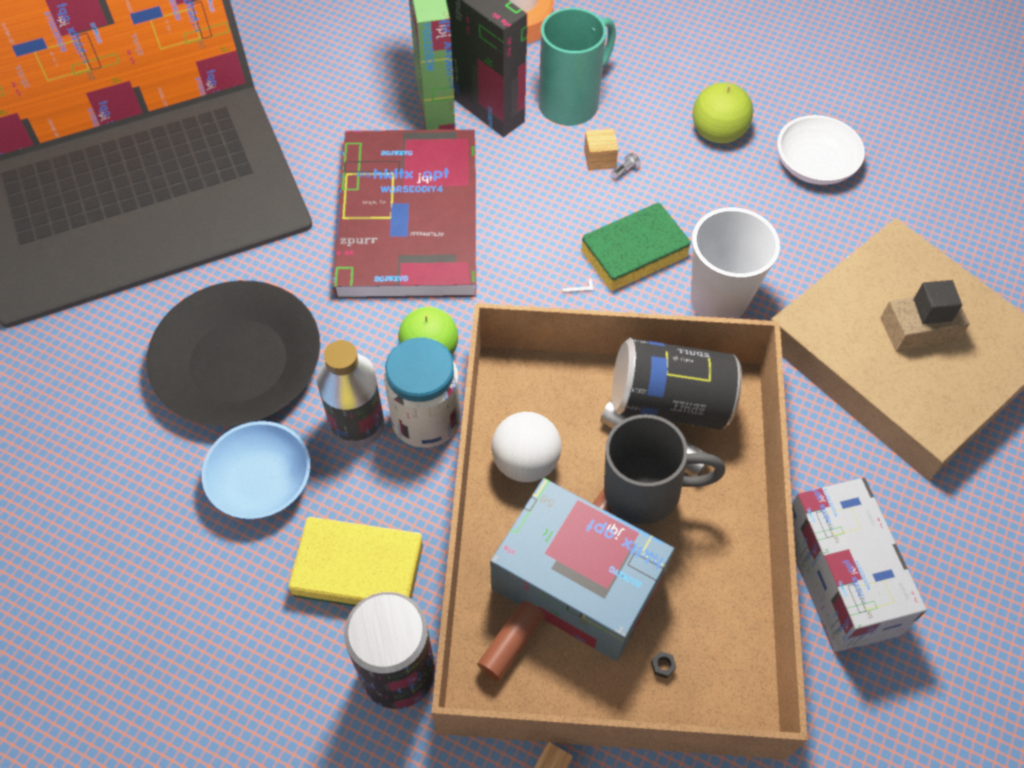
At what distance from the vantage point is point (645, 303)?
116.4cm

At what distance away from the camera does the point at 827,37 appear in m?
1.37

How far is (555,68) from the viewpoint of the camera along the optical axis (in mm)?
1223

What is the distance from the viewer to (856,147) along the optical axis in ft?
4.11

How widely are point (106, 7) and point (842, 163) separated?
837mm

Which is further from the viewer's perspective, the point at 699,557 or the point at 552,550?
the point at 699,557

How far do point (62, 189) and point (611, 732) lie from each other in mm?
844

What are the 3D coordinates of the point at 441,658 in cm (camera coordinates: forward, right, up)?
(89.3, -5.8, -22.6)

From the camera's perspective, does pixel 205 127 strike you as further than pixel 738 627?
Yes

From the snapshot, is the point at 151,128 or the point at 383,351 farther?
the point at 151,128

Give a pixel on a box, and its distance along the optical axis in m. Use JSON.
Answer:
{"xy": [911, 383], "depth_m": 1.067}

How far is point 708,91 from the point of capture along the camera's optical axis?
1.24 metres

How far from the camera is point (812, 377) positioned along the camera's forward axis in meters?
1.11

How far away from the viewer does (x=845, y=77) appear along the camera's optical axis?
1337mm

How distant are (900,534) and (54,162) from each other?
100.0cm

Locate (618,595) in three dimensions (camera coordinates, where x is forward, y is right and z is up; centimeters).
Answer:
(92.0, 9.0, -17.9)

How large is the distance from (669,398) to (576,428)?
0.11 metres

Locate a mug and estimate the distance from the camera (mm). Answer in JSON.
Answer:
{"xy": [650, 462], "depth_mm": 1031}

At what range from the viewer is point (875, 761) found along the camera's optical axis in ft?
3.04
